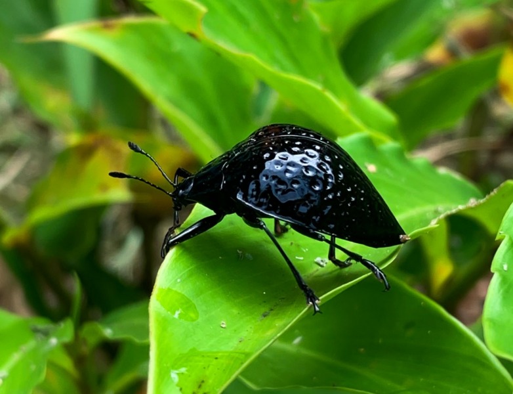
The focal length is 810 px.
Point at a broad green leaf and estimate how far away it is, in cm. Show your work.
Location: (259, 284)
Endpoints: (151, 352), (445, 171)
Span in the image = sqrt((445 - 151)^2 + (352 - 171)^2) = 345 px
True span: about 3.7 cm
Distance = focal length * true span / span in the image = 810 * 3.7 / 345 = 8.7 cm
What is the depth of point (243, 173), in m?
0.094
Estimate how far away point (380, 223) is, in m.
0.090
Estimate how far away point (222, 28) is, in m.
0.114
